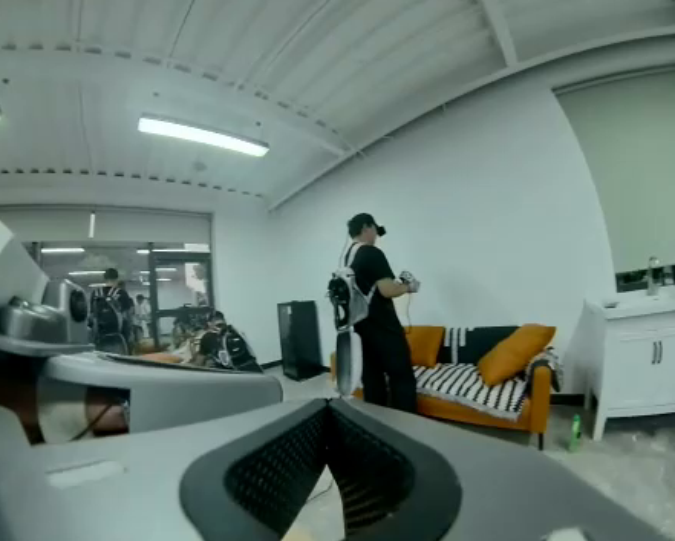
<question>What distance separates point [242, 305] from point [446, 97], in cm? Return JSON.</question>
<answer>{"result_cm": 346.4}</answer>
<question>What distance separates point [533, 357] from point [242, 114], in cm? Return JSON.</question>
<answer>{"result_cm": 266.3}</answer>
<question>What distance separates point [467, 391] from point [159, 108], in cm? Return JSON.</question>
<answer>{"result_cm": 312.6}</answer>
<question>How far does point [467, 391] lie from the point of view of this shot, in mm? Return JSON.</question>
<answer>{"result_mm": 1150}</answer>
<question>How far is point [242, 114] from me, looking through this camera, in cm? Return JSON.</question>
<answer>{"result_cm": 167.1}</answer>
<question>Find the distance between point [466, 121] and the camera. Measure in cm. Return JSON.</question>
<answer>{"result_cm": 168.7}</answer>
